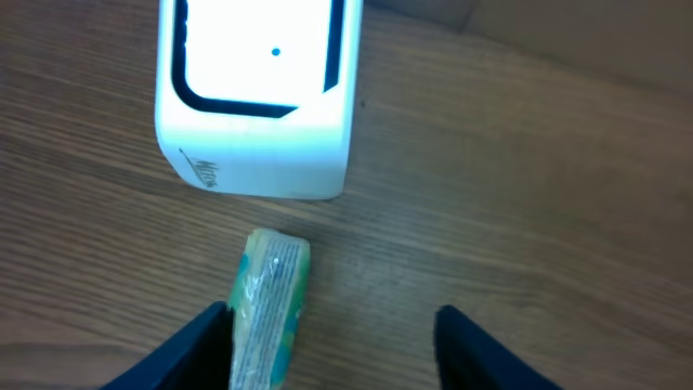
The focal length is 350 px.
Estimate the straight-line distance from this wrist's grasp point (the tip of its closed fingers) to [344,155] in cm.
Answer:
8.6

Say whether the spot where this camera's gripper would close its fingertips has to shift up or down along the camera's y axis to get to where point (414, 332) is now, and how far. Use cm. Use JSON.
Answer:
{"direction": "down", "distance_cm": 4.2}

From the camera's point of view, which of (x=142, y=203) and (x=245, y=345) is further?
(x=142, y=203)

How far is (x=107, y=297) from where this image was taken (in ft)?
0.62

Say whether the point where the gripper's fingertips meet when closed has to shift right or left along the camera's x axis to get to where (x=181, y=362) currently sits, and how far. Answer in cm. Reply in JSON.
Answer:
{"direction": "left", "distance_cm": 3.0}

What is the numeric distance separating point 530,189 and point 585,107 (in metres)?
0.07

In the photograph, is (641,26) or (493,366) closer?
(493,366)

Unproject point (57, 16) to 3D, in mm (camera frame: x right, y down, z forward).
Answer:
(-190, -117, 231)

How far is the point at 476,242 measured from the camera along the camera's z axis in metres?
0.21

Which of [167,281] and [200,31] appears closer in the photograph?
[200,31]

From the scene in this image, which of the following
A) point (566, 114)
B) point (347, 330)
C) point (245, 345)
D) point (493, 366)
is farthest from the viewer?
point (566, 114)

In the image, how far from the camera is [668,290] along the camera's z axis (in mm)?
209

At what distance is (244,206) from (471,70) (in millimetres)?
175

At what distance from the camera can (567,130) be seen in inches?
9.13

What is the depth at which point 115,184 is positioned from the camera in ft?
0.68

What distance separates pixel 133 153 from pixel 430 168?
0.596 feet

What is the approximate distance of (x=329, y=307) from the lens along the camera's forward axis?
19.6cm

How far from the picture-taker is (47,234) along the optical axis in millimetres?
197

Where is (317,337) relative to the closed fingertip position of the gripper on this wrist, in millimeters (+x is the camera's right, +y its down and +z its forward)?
(-14, 44, 97)

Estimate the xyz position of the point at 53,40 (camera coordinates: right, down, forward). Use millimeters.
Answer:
(-189, -100, 227)

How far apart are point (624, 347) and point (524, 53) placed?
19.4cm

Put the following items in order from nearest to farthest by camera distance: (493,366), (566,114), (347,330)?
1. (493,366)
2. (347,330)
3. (566,114)

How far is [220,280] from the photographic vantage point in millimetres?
196

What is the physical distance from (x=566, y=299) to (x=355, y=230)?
0.428 ft

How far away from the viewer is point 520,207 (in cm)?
21.7

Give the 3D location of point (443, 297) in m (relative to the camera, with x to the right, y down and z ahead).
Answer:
(0.057, 0.060, 0.201)

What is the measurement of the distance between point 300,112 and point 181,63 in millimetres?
56
